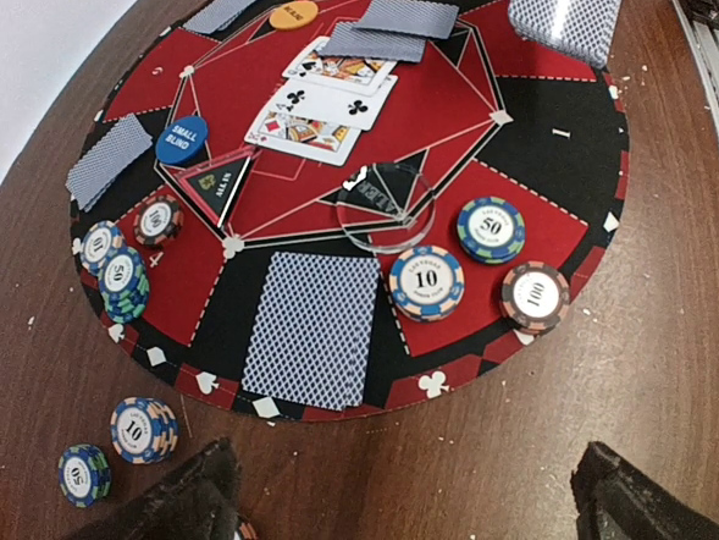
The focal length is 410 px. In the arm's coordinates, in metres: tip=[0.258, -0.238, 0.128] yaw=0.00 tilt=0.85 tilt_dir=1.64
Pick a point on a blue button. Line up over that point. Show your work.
Blue button: at (183, 139)
Where the gripper would land: (423, 451)
Error right in the picture ≈ -0.185 m
Error up in the picture ≈ 0.213 m
Picture right, in the arm's axes = (cos(yaw), sin(yaw)) = (cos(0.00), sin(0.00)) = (1.000, 0.000)
Picture up, in the arm's axes = (-sin(yaw), cos(yaw)) = (0.000, 1.000)
Move = error right × picture right + error up × picture up = -0.185 × (1.000, 0.000) + 0.213 × (0.000, 1.000) = (-0.185, 0.213) m
Target = tip + move = (0.258, -0.238) + (-0.185, 0.213) = (0.073, -0.025) m
Length of the move = √((-0.185)² + 0.213²) = 0.282 m
Lined up before the move (within 0.02 m)? 0.282 ≥ 0.02, so no
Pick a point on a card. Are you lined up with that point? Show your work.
Card: at (354, 75)
Where the gripper would land: (423, 451)
Error right in the picture ≈ -0.048 m
Error up in the picture ≈ 0.263 m
Picture right, in the arm's axes = (cos(yaw), sin(yaw)) = (cos(0.00), sin(0.00)) = (1.000, 0.000)
Picture up, in the arm's axes = (-sin(yaw), cos(yaw)) = (0.000, 1.000)
Move = error right × picture right + error up × picture up = -0.048 × (1.000, 0.000) + 0.263 × (0.000, 1.000) = (-0.048, 0.263) m
Target = tip + move = (0.258, -0.238) + (-0.048, 0.263) = (0.210, 0.025) m
Length of the move = √((-0.048)² + 0.263²) = 0.267 m
Lined up (within 0.02 m)? 0.267 ≥ 0.02, so no
